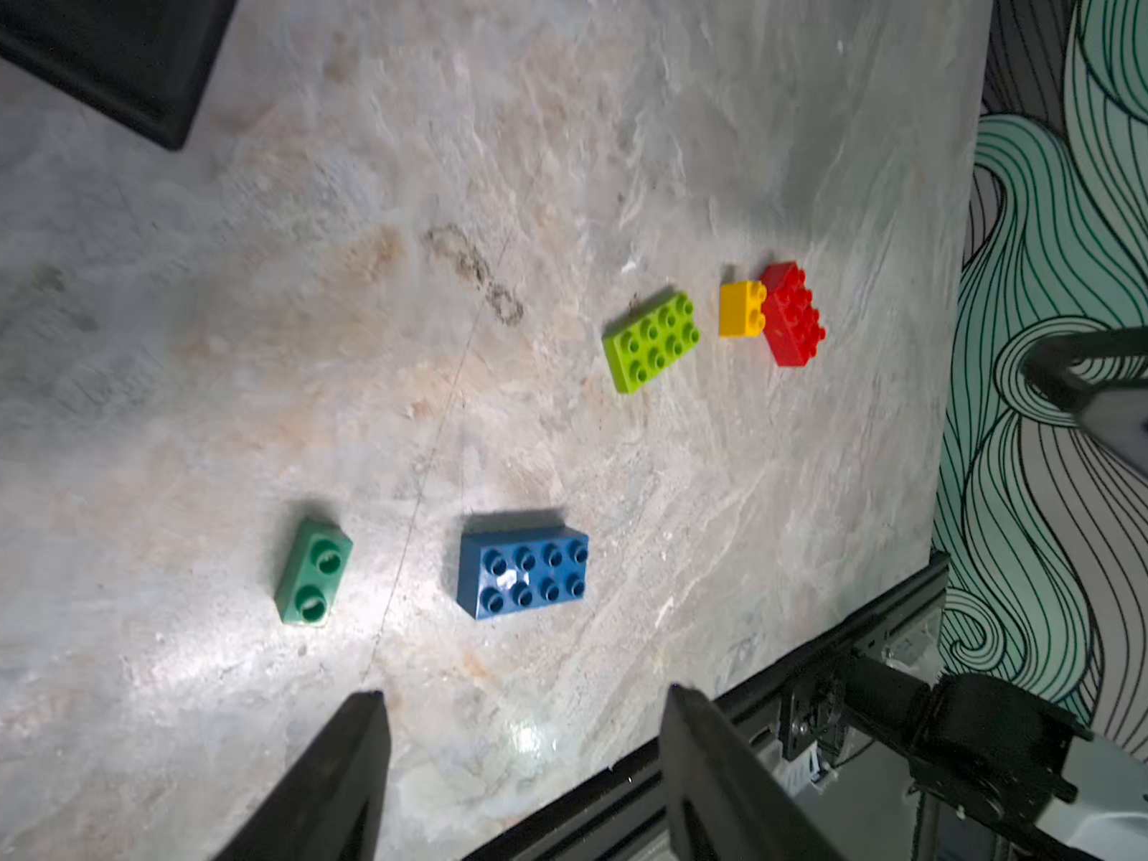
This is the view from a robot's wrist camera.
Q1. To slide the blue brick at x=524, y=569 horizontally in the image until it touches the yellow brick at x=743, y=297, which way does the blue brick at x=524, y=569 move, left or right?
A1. Right

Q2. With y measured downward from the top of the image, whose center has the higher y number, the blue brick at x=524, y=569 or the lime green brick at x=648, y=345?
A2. The blue brick

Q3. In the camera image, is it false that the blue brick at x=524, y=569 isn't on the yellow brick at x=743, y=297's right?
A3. No

